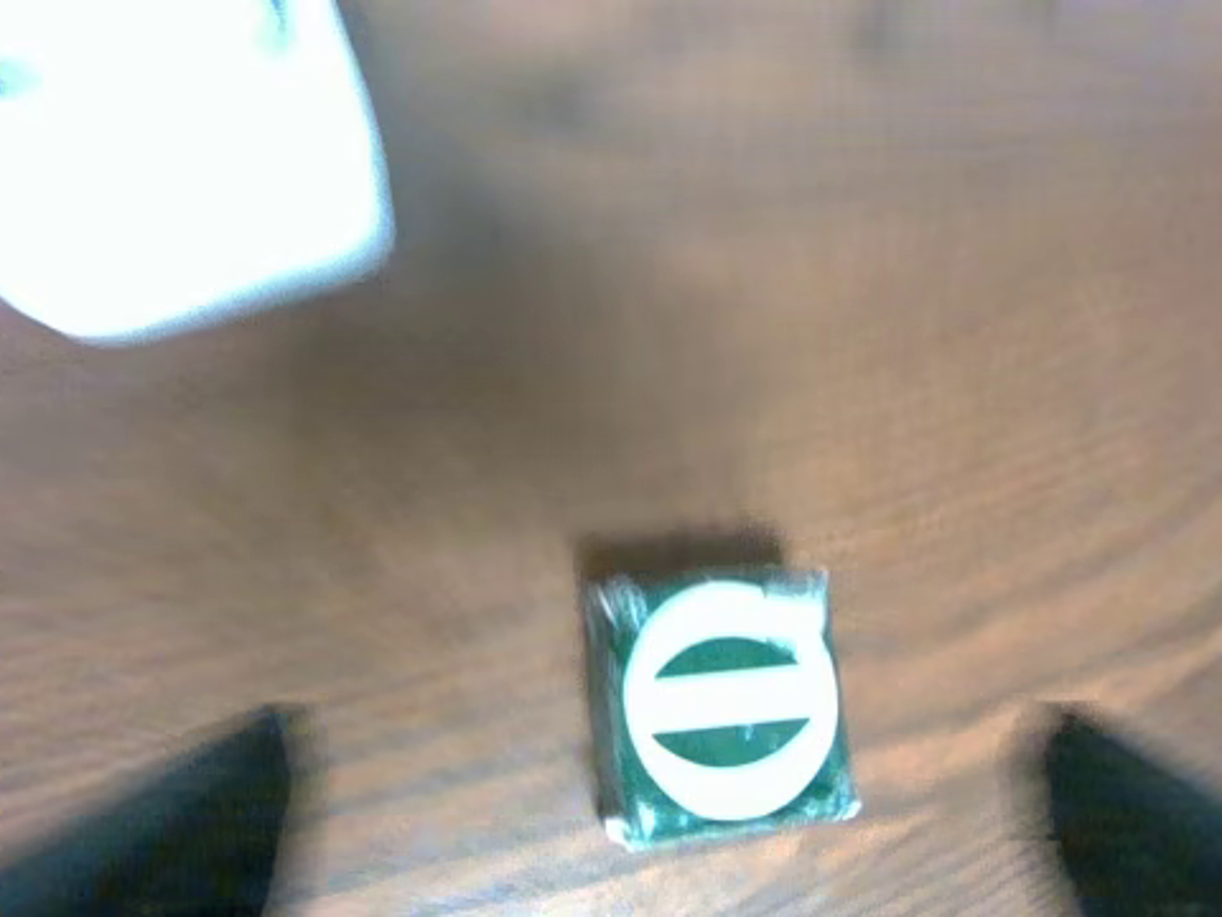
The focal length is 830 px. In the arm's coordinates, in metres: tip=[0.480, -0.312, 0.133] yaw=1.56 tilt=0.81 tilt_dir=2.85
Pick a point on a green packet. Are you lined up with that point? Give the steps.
Green packet: at (719, 727)
Where the gripper would land if lowered vertically: (511, 738)
Error right in the picture ≈ 0.048 m
Error up in the picture ≈ 0.004 m
Picture right, in the arm's axes = (cos(yaw), sin(yaw)) = (cos(1.56), sin(1.56)) = (0.011, 1.000)
Picture up, in the arm's axes = (-sin(yaw), cos(yaw)) = (-1.000, 0.011)
Move = error right * picture right + error up * picture up = 0.048 * (0.011, 1.000) + 0.004 * (-1.000, 0.011) = (-0.003, 0.048) m
Target = tip + move = (0.480, -0.312) + (-0.003, 0.048) = (0.477, -0.264) m
Distance to move = sqrt((-0.003)^2 + 0.048^2) = 0.048 m
Lined up (within 0.02 m)? 0.048 >= 0.02, so no
